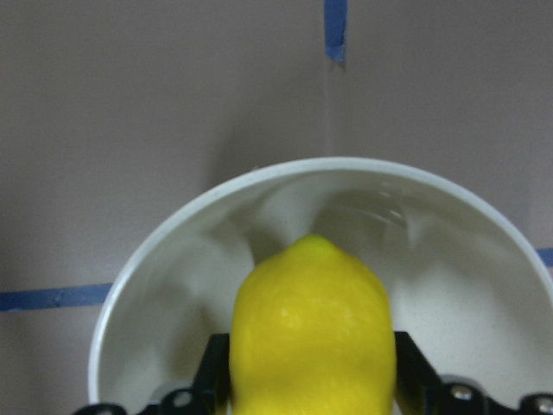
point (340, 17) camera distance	6.7 inches
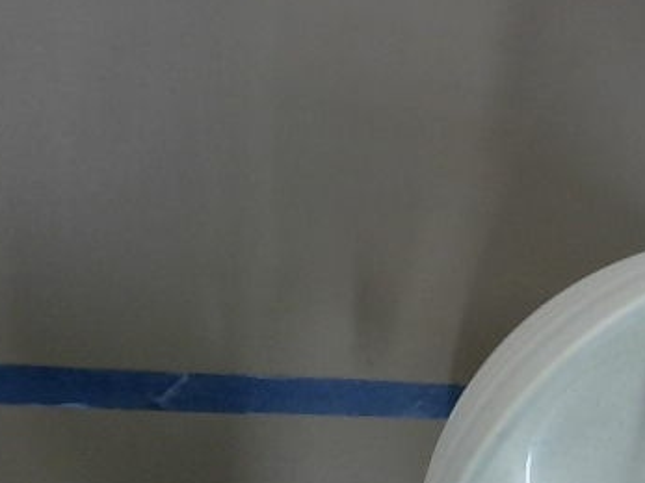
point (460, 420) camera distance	6.8 inches
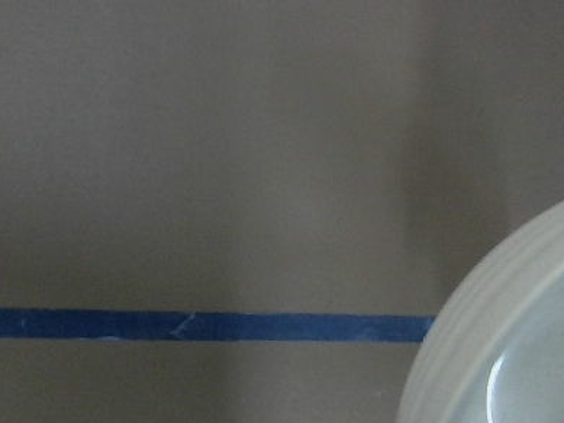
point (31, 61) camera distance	7.9 inches
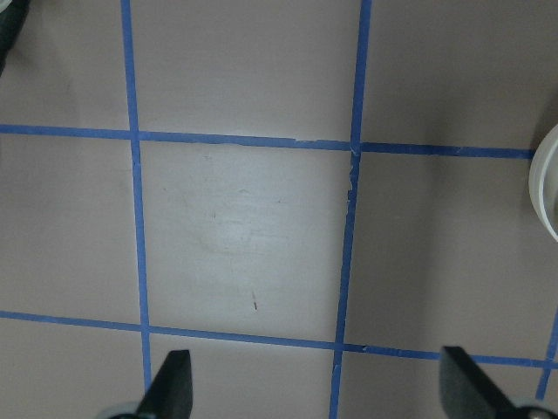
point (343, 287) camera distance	18.4 inches
